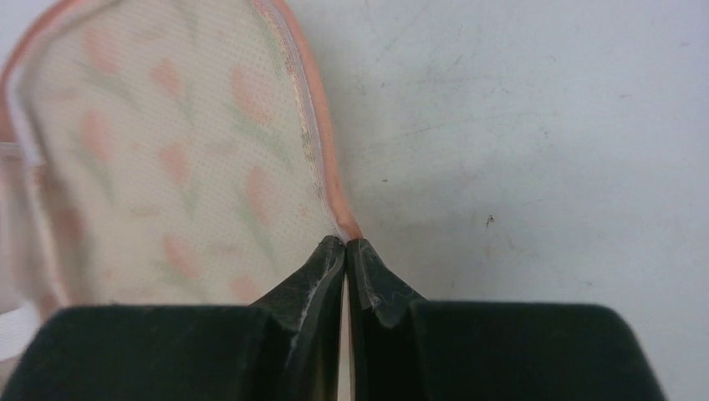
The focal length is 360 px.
> For this image, determine the depth of the spot at (96, 72).
20.2 centimeters.
> For the spot at (558, 286) and the spot at (325, 266), whose distance to the camera is larger?
The spot at (558, 286).
> Where along the depth axis is the spot at (527, 151), counting from the camera?
20.6 centimeters.
> How distant is the spot at (274, 58) from the spot at (527, 151)?
15.2 centimeters.
> What's the distance from my viewpoint to the spot at (274, 58)?
20.1 centimeters.
> depth of the spot at (443, 100)
20.6 centimeters.
> Please report the distance between the lens and the spot at (555, 193).
20.6 centimeters.
